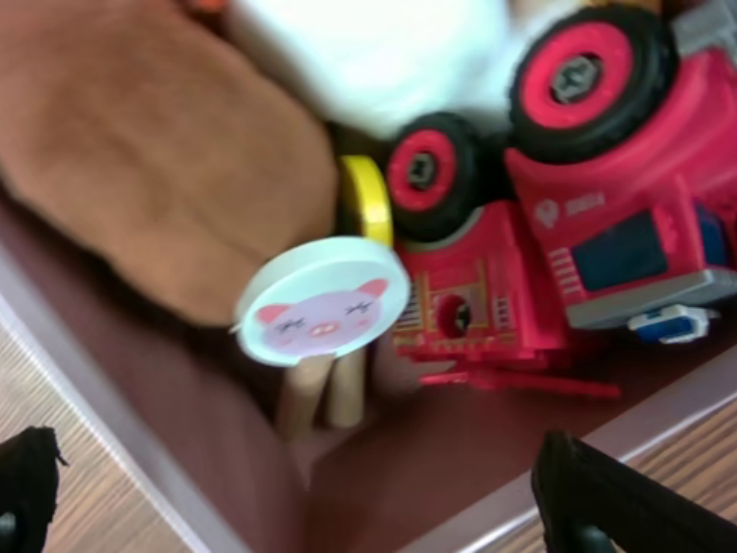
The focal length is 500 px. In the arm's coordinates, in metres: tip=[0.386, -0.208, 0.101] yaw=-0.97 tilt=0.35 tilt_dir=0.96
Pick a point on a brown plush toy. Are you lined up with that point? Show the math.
Brown plush toy: pixel (135, 132)
Where the gripper would land: (319, 362)
Offset right in the image ≈ -0.035 m
Offset up in the image ≈ 0.062 m
Image right, in the arm's axes = (cos(yaw), sin(yaw)) = (cos(-0.97), sin(-0.97)) = (0.565, -0.825)
Image up, in the arm's axes = (-sin(yaw), cos(yaw)) = (0.825, 0.565)
Move = offset right · image right + offset up · image up = -0.035 · (0.565, -0.825) + 0.062 · (0.825, 0.565) = (0.031, 0.064) m
New position = tip + move = (0.386, -0.208) + (0.031, 0.064) = (0.417, -0.144) m
Length of the move = √(0.031² + 0.064²) = 0.071 m
Lined up (within 0.02 m)? 0.071 ≥ 0.02, so no
